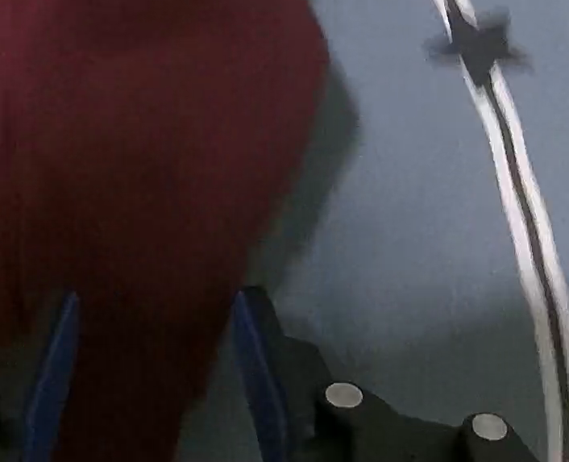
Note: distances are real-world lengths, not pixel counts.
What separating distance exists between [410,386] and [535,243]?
0.058 metres

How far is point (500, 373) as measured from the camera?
136mm

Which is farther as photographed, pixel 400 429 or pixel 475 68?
pixel 475 68

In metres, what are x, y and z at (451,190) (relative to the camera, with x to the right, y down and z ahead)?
(0.053, -0.011, 0.149)

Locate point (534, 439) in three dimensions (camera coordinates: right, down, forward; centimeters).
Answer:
(8.0, 6.4, 13.0)

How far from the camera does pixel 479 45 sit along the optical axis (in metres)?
0.161

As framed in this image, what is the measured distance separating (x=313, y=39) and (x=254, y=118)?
0.036 meters

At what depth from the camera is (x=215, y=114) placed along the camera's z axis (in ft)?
0.429

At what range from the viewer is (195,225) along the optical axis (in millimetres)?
131

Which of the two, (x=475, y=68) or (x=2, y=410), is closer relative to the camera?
(x=2, y=410)

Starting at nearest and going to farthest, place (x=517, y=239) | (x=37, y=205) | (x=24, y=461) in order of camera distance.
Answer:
(x=24, y=461)
(x=37, y=205)
(x=517, y=239)

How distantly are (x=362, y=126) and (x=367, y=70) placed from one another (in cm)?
2.1

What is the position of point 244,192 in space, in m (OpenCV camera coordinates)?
(-0.011, -0.011, 0.136)

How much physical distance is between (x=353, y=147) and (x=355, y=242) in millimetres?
30

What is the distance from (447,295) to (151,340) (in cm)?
8.6

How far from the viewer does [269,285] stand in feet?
0.477

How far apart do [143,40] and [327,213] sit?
0.073 metres

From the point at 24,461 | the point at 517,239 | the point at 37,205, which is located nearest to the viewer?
the point at 24,461

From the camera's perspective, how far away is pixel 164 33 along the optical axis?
0.126m

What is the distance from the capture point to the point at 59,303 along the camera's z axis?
101mm

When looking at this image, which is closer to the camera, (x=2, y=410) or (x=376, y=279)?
(x=2, y=410)

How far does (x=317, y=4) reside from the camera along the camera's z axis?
0.550ft

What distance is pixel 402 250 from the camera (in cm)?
14.6
